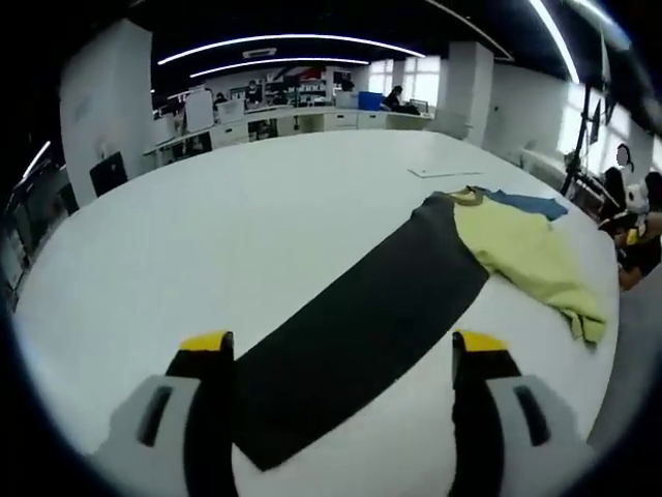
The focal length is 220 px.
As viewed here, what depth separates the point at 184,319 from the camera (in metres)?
0.183

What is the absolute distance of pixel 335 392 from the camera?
5.36 inches

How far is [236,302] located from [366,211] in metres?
0.234

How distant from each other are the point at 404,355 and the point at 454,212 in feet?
0.900

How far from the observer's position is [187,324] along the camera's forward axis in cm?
17.9

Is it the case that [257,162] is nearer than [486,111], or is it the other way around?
[257,162]

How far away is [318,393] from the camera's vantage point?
0.442 ft

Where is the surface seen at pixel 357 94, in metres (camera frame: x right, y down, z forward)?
(0.209, -1.865, 2.251)

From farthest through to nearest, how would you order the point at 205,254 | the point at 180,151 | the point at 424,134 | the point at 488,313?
1. the point at 180,151
2. the point at 424,134
3. the point at 205,254
4. the point at 488,313

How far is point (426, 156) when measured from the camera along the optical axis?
62.5 cm

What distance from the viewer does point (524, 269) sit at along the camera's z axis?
0.700ft

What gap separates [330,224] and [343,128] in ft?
7.278

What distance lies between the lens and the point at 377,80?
535.0 cm

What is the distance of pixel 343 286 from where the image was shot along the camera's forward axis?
22.1 centimetres

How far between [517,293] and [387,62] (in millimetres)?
7254

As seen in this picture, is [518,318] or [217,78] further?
[217,78]

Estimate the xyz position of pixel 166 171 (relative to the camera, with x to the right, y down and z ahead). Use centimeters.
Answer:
(-70.5, -29.6, 63.3)

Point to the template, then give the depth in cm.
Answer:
(352, 331), 17.8 cm
